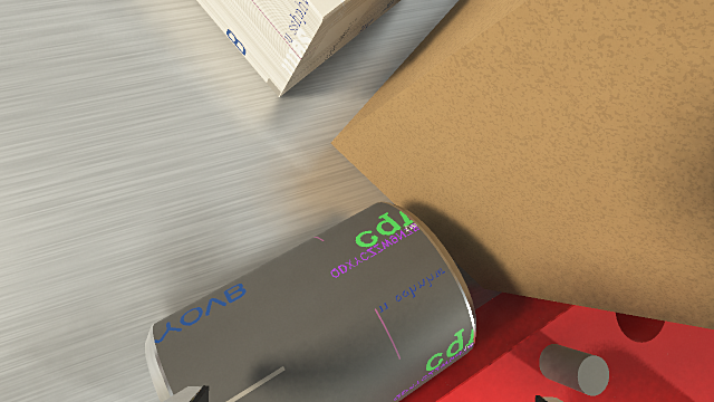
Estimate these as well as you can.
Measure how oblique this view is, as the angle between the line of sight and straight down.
18 degrees
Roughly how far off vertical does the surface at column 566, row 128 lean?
0 degrees
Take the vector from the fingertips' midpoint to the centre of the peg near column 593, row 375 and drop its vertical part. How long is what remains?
3.9 in
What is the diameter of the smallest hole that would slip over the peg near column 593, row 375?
0.6 in
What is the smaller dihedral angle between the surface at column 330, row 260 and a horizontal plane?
52 degrees
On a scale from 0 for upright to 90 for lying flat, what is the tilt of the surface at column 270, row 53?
0 degrees
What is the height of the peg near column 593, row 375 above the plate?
0.9 in
